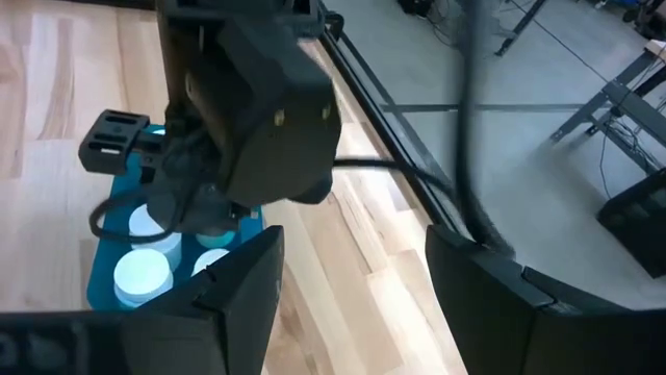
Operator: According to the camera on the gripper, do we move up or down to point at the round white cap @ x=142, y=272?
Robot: down
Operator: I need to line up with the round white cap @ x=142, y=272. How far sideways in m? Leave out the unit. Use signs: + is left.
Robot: +0.147
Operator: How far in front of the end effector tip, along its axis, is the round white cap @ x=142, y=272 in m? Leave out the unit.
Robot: 0.110
